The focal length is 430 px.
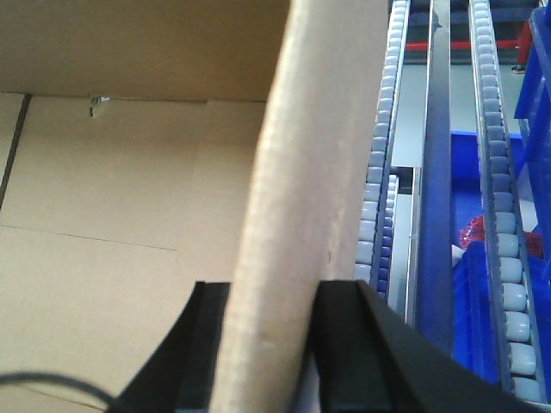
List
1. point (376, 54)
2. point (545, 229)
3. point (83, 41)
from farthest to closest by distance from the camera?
1. point (545, 229)
2. point (83, 41)
3. point (376, 54)

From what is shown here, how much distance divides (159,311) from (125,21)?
8.22 inches

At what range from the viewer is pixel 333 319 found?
9.3cm

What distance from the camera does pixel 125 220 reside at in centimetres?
36.2

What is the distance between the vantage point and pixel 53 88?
0.395 meters

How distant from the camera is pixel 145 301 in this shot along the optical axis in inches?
13.29

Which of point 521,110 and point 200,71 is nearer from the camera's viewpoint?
point 200,71

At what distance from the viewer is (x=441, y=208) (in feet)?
1.634

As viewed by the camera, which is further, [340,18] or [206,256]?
[206,256]

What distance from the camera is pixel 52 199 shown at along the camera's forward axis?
38.8cm

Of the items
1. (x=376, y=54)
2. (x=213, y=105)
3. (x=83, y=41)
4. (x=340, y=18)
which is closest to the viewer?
(x=340, y=18)

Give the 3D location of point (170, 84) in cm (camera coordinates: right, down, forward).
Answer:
(-8.5, -8.7, 34.7)

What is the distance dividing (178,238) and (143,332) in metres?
0.076

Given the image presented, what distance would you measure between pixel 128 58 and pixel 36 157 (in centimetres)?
16.3

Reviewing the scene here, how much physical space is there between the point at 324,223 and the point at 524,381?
430 mm

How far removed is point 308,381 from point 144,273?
0.270 metres

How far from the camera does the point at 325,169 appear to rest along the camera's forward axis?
0.099m

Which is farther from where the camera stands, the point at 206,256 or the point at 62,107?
the point at 62,107

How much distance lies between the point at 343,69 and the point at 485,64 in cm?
72.5

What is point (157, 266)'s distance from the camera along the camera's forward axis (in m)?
0.343

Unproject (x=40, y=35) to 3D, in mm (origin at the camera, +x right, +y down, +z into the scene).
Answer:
(-164, -109, 300)

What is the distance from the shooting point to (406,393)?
0.220 feet

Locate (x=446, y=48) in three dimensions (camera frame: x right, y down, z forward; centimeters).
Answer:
(29.7, -24.9, 74.5)
